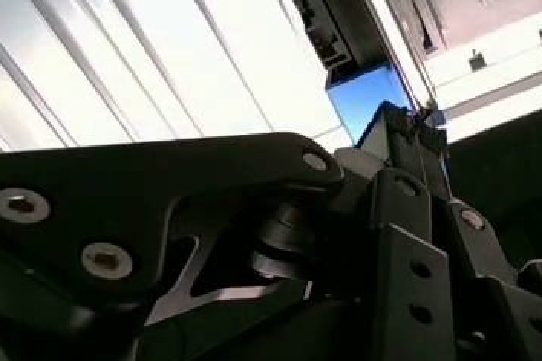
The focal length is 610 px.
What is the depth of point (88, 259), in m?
0.071
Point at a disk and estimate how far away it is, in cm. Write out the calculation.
Position in the image: (368, 103)
Edges: (339, 115), (401, 81)
Apparent size = sqrt((401 - 339)**2 + (115 - 81)**2) = 71 px
True size ~ 2.0 cm
Distance = focal length * true size / apparent size = 610 * 2.0 / 71 = 17.2 cm
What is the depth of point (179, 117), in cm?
35.1
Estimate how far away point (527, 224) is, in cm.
136.2
